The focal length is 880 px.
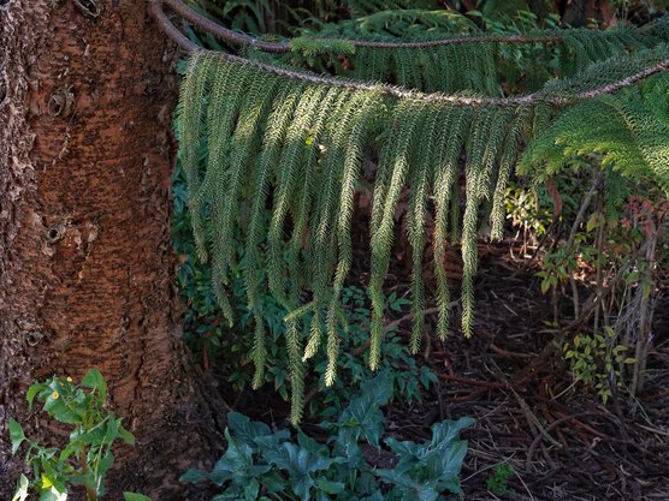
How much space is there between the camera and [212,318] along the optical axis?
3366mm

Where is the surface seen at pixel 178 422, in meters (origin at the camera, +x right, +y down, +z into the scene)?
(-0.51, 0.56, 2.87)

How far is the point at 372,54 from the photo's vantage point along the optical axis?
251 cm

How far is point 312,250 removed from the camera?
2205 millimetres

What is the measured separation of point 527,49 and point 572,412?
1542 millimetres

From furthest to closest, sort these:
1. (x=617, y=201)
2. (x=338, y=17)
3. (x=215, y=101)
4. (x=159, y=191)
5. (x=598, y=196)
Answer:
(x=338, y=17), (x=598, y=196), (x=159, y=191), (x=215, y=101), (x=617, y=201)

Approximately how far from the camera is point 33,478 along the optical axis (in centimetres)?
271

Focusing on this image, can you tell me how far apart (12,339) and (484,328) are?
2290 millimetres

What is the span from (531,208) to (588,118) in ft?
8.91

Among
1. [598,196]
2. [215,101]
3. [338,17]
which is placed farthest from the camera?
[338,17]

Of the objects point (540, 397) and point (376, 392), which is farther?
point (540, 397)

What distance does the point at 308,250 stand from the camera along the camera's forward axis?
7.36 ft

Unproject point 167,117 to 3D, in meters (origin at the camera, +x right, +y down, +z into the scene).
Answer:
(-0.48, -0.38, 2.50)

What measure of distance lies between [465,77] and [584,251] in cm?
147

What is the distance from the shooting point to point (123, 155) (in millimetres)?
2429

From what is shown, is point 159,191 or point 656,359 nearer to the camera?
point 159,191

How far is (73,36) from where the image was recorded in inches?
89.2

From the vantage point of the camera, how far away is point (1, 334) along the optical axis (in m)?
2.67

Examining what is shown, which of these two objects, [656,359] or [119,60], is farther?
[656,359]

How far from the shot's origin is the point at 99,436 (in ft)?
7.16

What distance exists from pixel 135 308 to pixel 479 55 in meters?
1.26

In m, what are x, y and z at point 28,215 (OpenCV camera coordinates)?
(-0.86, -0.10, 2.45)

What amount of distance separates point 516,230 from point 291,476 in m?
2.91
